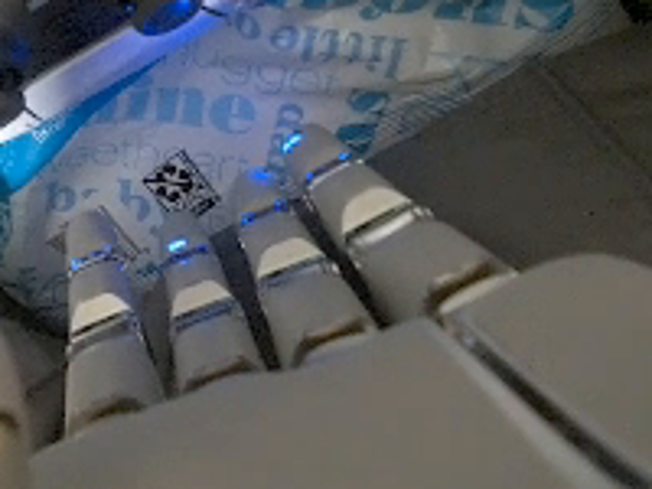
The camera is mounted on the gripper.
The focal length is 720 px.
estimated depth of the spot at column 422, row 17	222mm
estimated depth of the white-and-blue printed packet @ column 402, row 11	219mm
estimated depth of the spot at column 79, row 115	231mm
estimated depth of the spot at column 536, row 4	226mm
